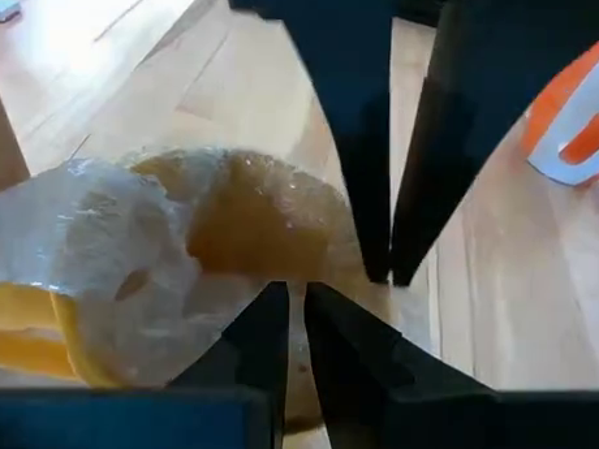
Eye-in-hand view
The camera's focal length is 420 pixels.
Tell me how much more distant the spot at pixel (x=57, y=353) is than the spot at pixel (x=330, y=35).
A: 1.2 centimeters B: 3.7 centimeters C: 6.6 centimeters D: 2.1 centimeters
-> B
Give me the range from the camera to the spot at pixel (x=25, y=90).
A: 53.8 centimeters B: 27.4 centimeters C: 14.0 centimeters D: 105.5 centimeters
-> B
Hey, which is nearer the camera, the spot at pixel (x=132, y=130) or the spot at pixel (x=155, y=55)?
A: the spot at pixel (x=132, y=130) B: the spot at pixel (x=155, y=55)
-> A
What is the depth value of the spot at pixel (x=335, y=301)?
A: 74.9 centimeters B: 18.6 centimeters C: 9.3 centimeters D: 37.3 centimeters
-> C
